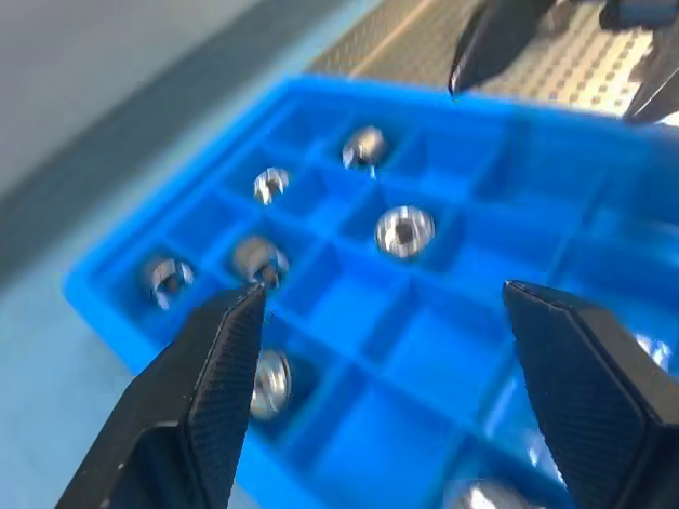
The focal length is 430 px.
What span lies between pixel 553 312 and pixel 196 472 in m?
0.069

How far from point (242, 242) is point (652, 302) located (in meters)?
0.219

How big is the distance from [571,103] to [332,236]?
8.37 inches

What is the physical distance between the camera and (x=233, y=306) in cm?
8.4

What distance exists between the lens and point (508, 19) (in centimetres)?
15.9

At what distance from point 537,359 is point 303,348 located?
0.153m

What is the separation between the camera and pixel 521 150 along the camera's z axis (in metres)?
0.242

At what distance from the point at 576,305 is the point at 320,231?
7.04 inches

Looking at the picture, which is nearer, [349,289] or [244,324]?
[244,324]

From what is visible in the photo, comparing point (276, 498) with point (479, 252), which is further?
point (479, 252)

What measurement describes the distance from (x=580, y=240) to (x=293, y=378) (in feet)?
0.492

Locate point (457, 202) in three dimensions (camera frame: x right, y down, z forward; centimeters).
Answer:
(6.4, -2.8, 22.9)

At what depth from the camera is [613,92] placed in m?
0.302

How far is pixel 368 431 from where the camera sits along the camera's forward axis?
0.635ft

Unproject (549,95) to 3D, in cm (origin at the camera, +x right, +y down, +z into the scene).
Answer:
(16.2, -12.2, 32.3)

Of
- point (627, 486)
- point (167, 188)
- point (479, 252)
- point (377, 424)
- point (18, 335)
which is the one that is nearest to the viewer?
point (627, 486)

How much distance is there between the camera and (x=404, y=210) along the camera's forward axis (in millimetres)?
252

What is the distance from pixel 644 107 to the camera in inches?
4.84

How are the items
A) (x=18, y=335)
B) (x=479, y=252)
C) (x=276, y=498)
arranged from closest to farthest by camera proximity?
(x=276, y=498) < (x=479, y=252) < (x=18, y=335)

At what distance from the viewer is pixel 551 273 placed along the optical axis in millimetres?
201

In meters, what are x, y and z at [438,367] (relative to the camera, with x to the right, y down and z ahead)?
(0.048, 0.055, 0.206)

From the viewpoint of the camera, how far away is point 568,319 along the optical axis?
77mm

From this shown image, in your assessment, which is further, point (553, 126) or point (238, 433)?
point (553, 126)
